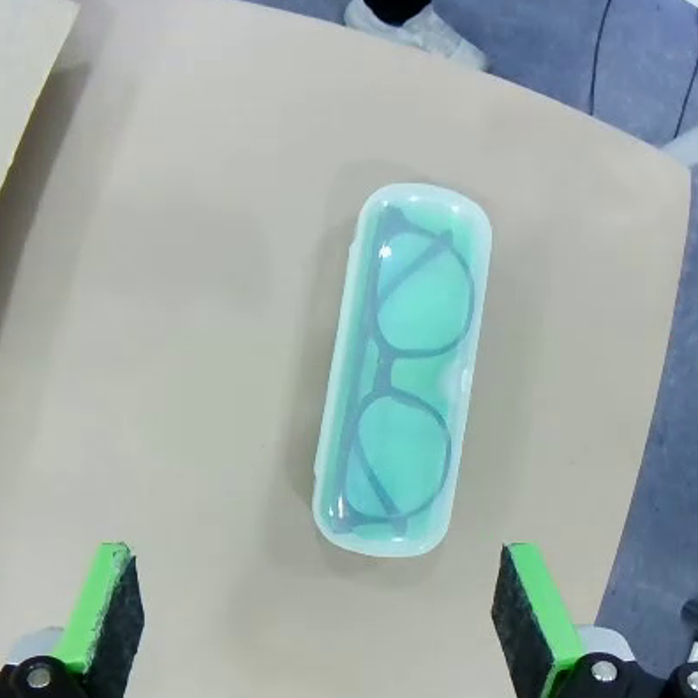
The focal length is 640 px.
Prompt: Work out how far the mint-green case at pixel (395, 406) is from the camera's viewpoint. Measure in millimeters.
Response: Estimated at 268 mm.

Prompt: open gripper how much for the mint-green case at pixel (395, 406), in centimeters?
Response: 6.0 cm

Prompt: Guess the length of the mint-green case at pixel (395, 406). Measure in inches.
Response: Roughly 6.4 in.

